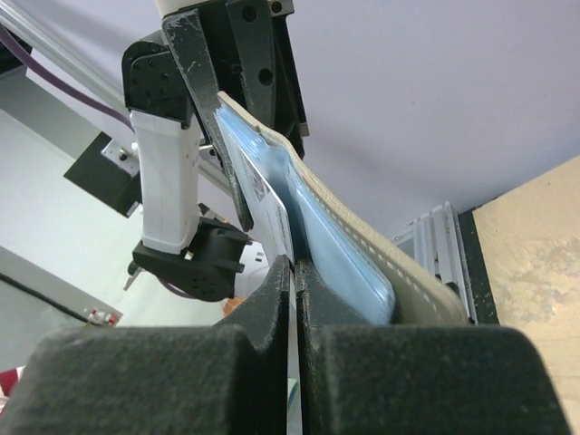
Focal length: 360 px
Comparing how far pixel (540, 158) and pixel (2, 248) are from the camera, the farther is pixel (2, 248).
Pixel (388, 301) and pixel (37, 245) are 290 centimeters apart.
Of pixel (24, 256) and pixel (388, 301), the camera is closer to pixel (388, 301).
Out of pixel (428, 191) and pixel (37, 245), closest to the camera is pixel (428, 191).
